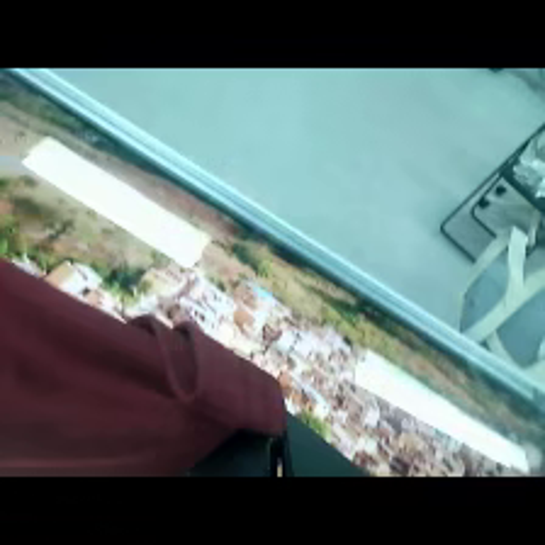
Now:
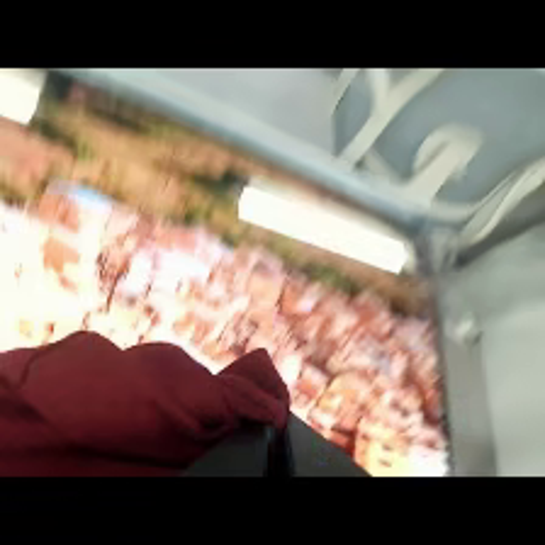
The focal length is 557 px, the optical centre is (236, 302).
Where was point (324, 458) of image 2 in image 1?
on the gripper
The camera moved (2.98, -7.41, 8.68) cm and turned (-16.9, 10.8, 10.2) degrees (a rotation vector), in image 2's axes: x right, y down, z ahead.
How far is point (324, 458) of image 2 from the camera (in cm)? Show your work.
In image 1: it moves with the camera, so can't triangulate
Depth ~ 12.6 cm
